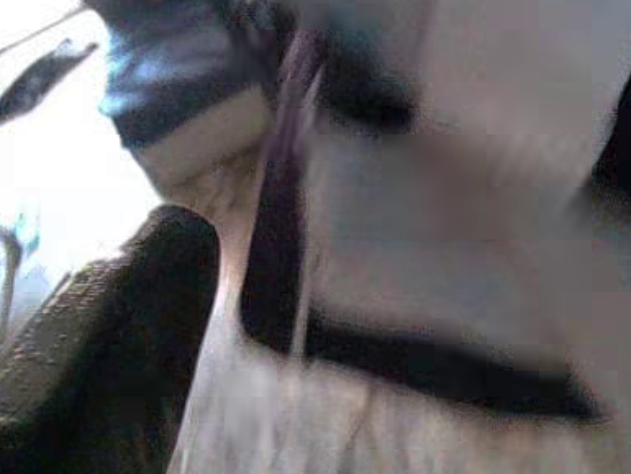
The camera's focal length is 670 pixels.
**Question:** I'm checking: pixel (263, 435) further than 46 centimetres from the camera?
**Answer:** yep

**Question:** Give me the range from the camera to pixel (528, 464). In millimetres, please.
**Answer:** around 851 millimetres

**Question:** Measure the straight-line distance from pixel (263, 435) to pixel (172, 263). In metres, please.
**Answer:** around 0.985 metres

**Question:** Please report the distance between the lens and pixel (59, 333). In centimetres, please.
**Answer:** around 6.8 centimetres

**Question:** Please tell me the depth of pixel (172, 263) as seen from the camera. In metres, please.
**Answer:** around 0.085 metres

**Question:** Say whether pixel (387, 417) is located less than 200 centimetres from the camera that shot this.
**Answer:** yep

